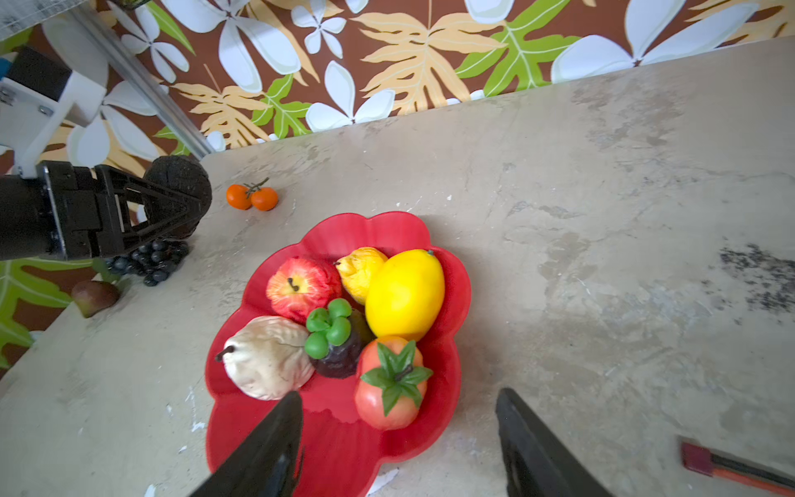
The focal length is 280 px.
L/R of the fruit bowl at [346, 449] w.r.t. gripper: left
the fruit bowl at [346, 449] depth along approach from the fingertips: 68 mm
